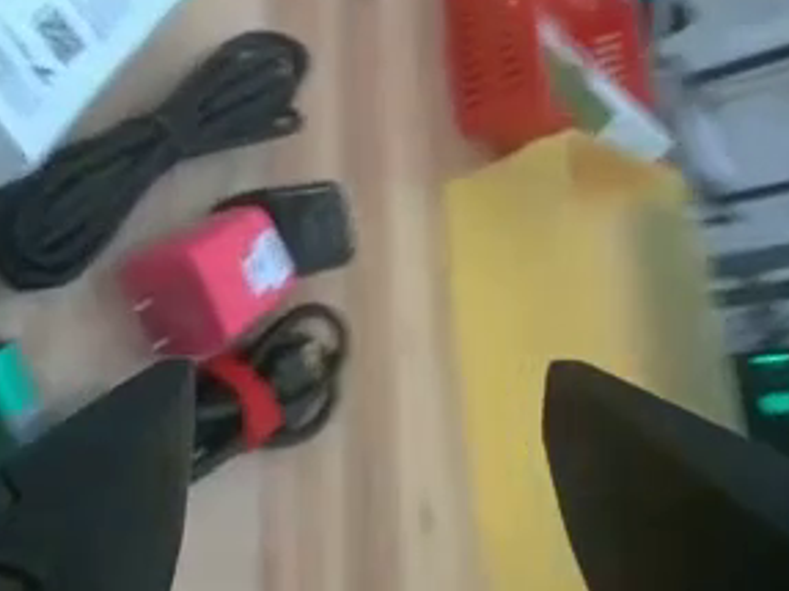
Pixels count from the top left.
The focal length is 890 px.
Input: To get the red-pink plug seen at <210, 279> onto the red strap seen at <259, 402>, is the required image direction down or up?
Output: Down
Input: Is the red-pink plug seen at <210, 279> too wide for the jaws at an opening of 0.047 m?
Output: No
